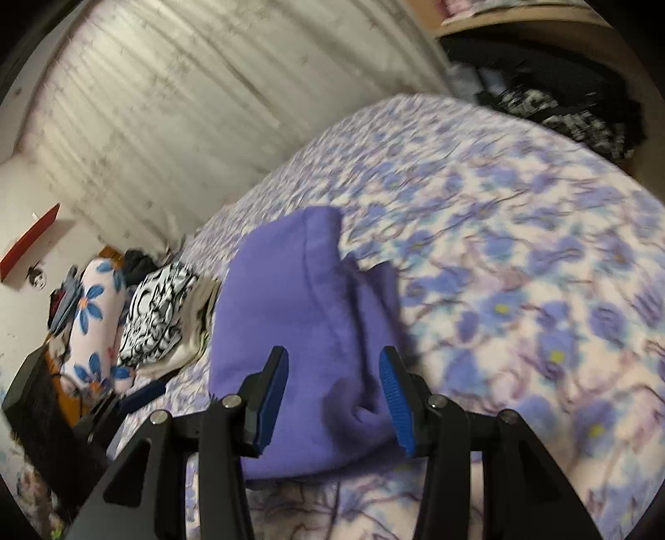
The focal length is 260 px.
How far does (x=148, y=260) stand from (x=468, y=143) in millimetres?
1538

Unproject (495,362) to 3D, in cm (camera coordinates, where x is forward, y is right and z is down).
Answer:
(18.6, 14.4, 6.7)

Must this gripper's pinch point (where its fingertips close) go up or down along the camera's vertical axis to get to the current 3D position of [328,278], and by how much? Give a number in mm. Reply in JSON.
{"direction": "up", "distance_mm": 43}

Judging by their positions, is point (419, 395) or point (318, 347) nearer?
point (419, 395)

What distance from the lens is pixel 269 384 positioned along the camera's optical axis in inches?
3.33

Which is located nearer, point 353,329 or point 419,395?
point 419,395

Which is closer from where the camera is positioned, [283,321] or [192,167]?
[283,321]

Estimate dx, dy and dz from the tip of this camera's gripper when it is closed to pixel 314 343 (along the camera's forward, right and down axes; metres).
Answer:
(0.057, -0.016, 0.006)

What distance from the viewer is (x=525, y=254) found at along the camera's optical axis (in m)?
0.222

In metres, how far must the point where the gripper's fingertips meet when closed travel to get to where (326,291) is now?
0.076

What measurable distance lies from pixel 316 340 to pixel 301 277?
0.056 meters

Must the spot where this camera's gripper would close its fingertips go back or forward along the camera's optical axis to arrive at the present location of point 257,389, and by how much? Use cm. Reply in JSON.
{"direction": "back", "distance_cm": 4.8}

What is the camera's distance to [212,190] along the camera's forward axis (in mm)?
1310

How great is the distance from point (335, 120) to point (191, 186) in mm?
905

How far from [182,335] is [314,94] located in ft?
4.009

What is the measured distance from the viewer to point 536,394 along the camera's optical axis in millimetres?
142

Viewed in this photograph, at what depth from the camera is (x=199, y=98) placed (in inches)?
35.97

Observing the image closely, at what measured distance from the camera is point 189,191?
1275 millimetres

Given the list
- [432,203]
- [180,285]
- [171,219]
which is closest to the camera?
[432,203]

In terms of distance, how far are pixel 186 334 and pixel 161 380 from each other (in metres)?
0.212

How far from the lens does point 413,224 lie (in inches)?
14.59

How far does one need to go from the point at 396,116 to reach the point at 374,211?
1.677ft

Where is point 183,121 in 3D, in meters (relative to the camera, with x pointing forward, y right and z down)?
(0.980, -0.818, -0.896)

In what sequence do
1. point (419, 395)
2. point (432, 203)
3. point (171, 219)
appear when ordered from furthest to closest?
point (171, 219), point (432, 203), point (419, 395)

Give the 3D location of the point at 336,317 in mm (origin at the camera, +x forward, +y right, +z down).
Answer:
(189, 1, 23)

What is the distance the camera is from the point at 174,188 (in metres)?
1.229

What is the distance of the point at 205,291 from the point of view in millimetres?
629
